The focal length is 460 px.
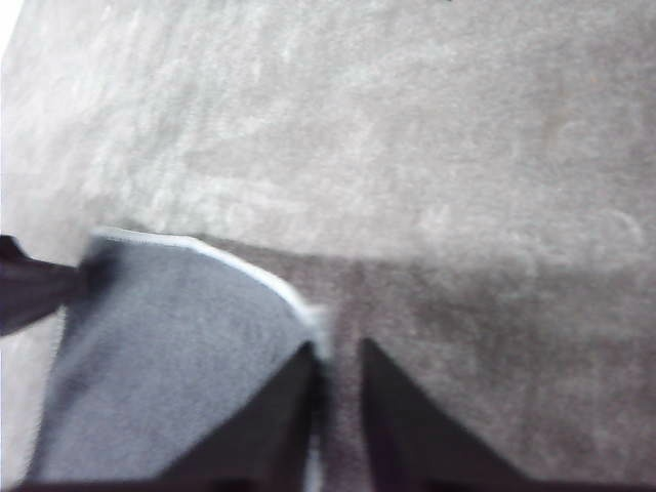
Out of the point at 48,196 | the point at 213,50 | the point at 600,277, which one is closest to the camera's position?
the point at 600,277

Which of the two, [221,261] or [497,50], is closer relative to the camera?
[497,50]

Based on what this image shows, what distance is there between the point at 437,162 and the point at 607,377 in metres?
0.08

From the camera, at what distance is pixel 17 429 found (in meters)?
0.30

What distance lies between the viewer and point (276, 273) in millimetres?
182

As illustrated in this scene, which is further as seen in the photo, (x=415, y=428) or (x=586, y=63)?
(x=586, y=63)

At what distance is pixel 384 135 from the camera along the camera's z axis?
164 millimetres

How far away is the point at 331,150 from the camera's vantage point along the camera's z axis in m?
0.18

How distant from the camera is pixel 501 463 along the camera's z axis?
2.77 inches

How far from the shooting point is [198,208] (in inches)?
9.16

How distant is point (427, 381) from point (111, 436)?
6.90 inches

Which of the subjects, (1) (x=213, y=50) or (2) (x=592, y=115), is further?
(1) (x=213, y=50)

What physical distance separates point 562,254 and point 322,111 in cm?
11.3

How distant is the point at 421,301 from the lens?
13.7 cm

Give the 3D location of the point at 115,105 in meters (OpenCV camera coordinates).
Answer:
(-0.164, -0.104, 0.346)

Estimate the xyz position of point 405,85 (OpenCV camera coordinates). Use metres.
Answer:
(0.024, -0.056, 0.164)

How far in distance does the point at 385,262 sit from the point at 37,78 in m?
0.56

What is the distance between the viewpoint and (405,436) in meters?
0.08

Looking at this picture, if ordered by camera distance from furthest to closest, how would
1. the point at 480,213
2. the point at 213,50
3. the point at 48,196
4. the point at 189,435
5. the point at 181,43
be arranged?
the point at 48,196
the point at 181,43
the point at 213,50
the point at 189,435
the point at 480,213

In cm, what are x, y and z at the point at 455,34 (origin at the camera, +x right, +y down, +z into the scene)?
(4.0, -7.0, 15.6)

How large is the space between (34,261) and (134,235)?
51mm

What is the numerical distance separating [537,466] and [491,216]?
6.3 cm

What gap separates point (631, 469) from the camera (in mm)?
96
